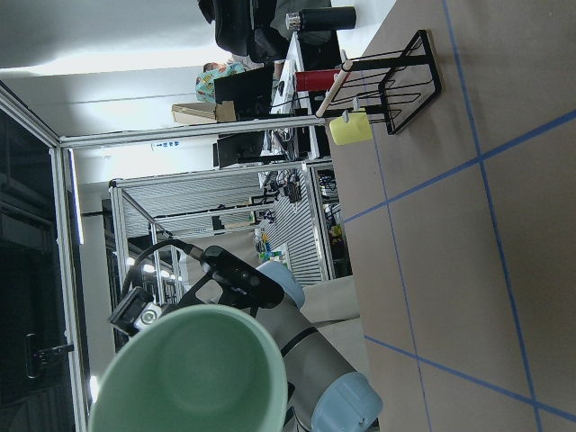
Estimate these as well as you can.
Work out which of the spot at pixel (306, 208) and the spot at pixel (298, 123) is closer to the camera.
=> spot at pixel (298, 123)
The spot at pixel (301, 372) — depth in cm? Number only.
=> 44.6
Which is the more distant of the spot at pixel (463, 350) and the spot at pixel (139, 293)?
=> spot at pixel (463, 350)
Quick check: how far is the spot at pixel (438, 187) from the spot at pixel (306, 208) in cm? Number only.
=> 135.8
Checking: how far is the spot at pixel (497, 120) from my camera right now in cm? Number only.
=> 64.5
